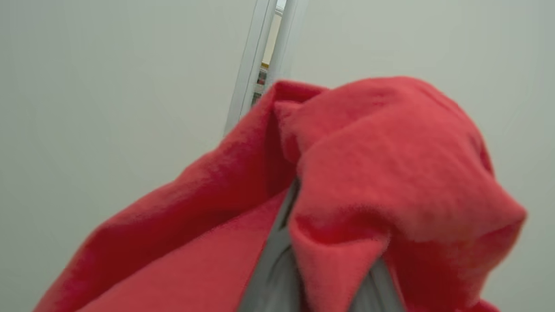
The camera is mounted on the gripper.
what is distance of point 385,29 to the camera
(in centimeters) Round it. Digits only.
57
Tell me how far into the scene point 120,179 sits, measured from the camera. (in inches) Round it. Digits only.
21
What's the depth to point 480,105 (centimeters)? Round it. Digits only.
63
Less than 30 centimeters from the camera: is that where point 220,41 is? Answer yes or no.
no
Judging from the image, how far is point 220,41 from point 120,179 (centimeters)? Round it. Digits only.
25
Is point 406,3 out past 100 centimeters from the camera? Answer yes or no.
no
